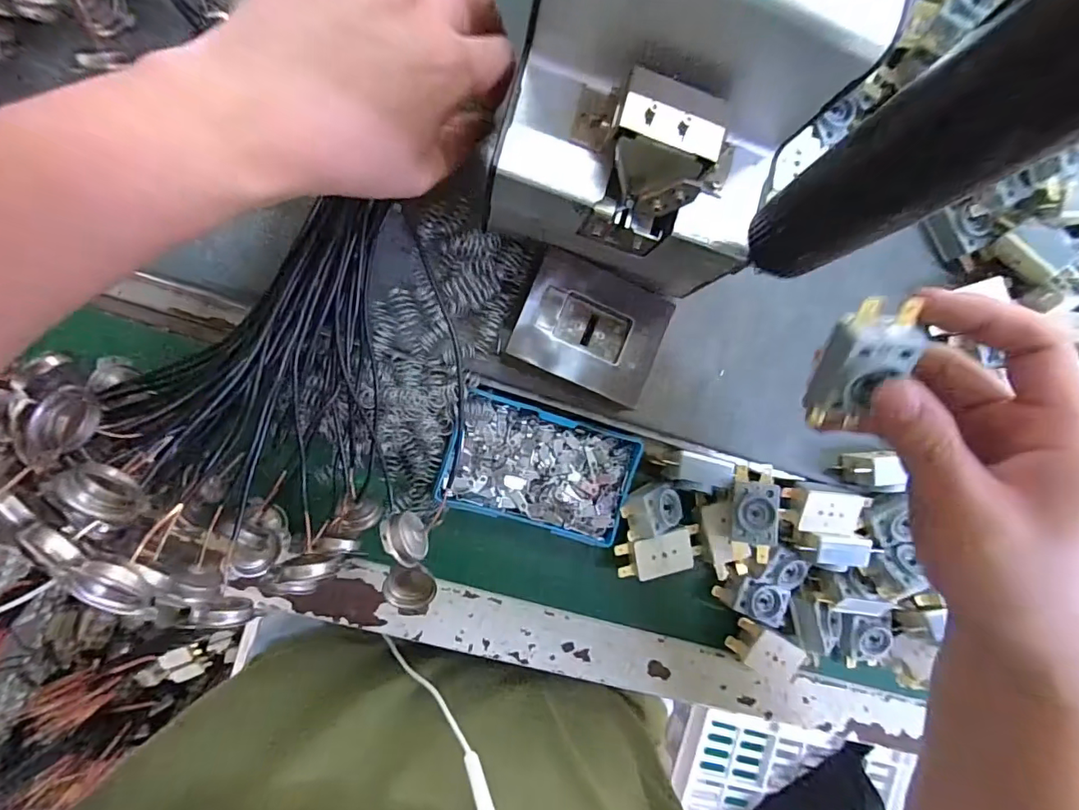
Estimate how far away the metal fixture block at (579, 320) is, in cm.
29.8
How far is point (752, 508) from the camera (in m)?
0.309
